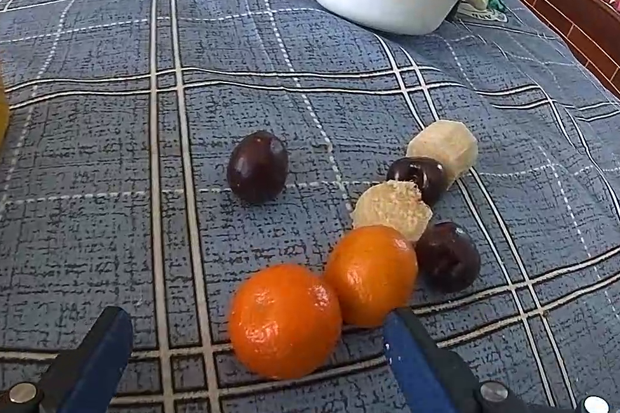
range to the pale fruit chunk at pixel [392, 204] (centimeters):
15.4
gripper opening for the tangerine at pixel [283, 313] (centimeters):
3.4
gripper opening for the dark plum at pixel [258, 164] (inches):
0.9
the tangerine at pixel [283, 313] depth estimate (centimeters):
10.6
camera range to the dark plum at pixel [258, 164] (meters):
0.155
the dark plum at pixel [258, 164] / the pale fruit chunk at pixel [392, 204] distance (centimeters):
5.7
